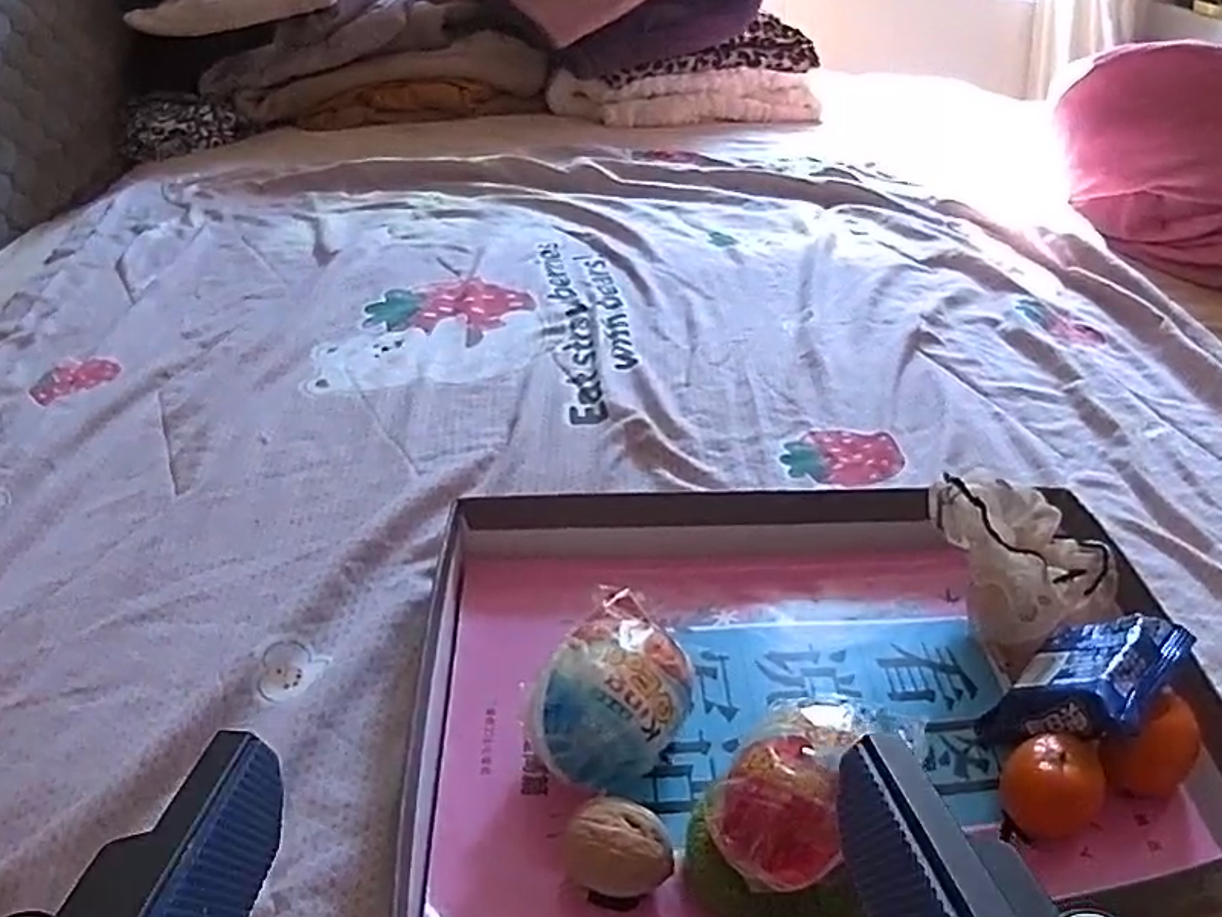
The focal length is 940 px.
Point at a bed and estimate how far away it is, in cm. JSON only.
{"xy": [218, 431], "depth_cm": 50.8}
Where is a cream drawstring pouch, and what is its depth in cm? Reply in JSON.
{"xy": [1012, 560], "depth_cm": 33.2}
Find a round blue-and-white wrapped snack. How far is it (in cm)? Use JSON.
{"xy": [607, 698], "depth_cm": 29.4}
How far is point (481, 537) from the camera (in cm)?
42.5
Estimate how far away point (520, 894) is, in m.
0.28
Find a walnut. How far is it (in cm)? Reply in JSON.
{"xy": [618, 846], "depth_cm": 26.8}
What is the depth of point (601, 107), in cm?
115.7
